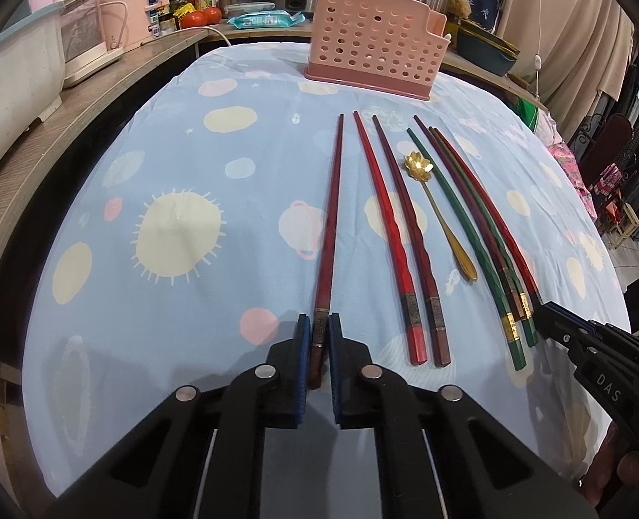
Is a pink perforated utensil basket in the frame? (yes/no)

yes

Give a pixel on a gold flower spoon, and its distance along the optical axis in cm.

<438, 209>, 18.1 cm

